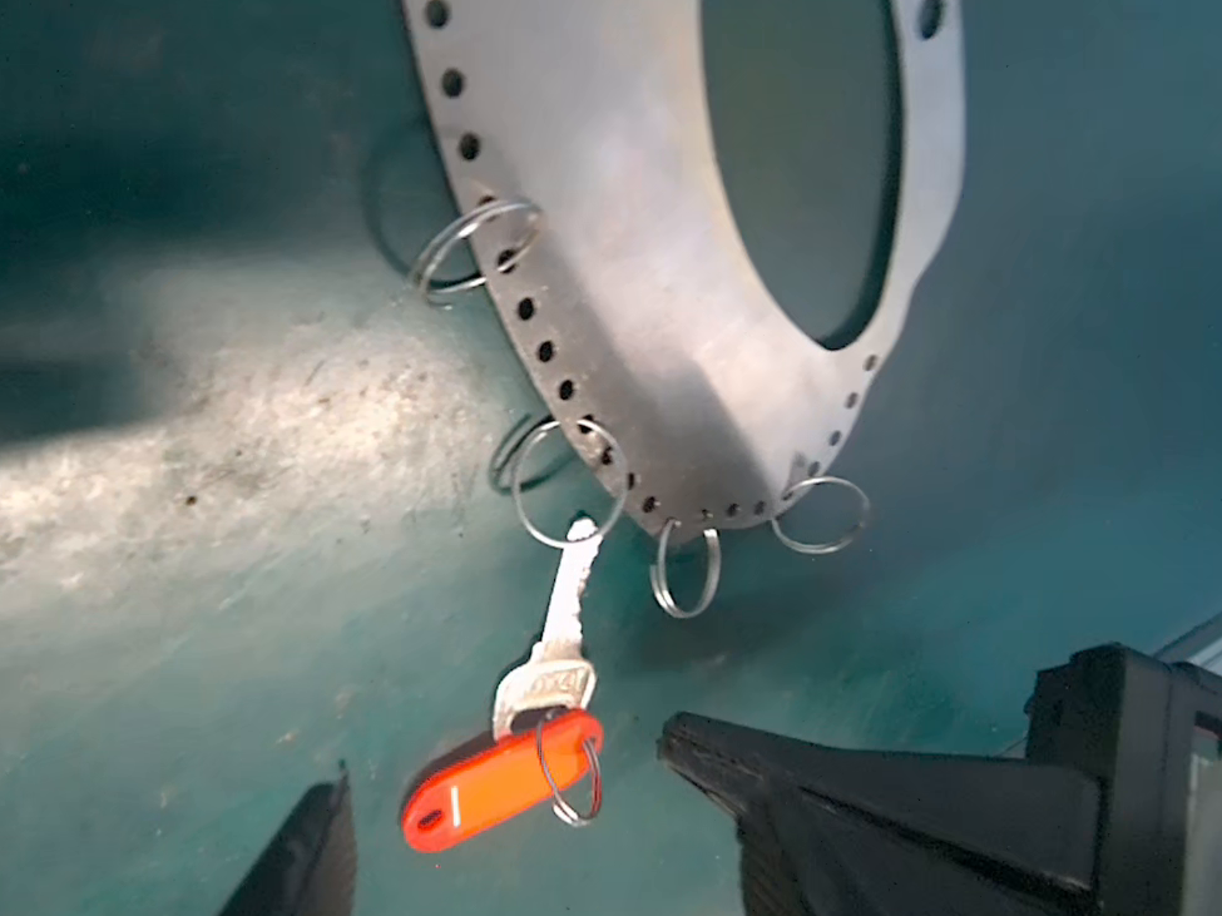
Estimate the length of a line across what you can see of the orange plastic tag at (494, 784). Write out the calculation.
Physical span ~ 4.9 cm
Endpoints: (403, 828), (602, 734)
Apparent span = sqrt((602 - 403)**2 + (828 - 734)**2) = 220 px
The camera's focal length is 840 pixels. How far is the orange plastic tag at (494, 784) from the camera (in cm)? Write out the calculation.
Distance from the camera = focal length * physical span / apparent span = 840 * 4.9 / 220 = 18.7 cm
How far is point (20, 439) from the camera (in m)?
0.11
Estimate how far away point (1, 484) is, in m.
0.11
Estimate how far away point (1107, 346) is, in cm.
27.7
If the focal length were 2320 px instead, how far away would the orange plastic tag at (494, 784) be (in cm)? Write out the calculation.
Distance from the camera = focal length * physical span / apparent span = 2320 * 4.9 / 220 = 51.7 cm
